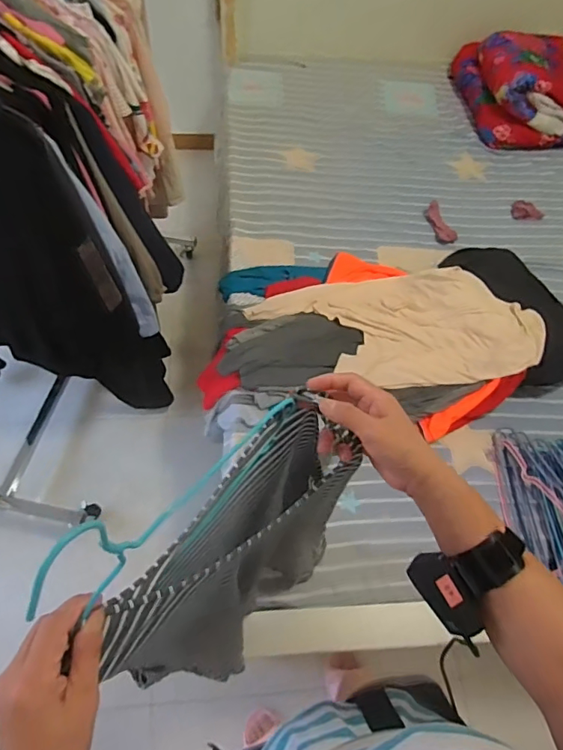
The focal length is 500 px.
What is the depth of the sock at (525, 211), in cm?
163.5
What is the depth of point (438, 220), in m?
1.552
